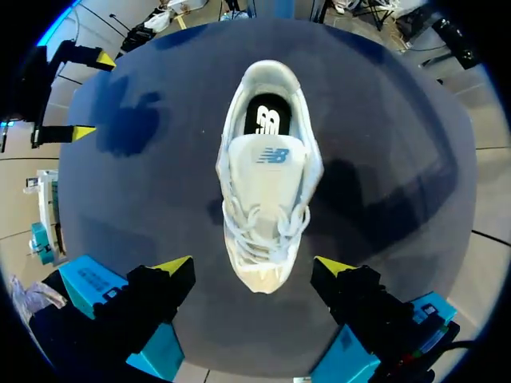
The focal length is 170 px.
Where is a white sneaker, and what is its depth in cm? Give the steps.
Location: (268, 163)
Endpoints: (216, 167), (315, 186)
Size in pixels = √((315 - 216)² + (186 - 167)²) = 101 px
True size ≈ 9.1 cm
Depth = focal length × true size / size in pixels = 170 × 9.1 / 101 = 15.3 cm
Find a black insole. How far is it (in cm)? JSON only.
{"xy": [268, 112], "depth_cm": 19.9}
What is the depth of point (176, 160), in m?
0.26
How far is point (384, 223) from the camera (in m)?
0.23
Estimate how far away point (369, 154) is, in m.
0.23
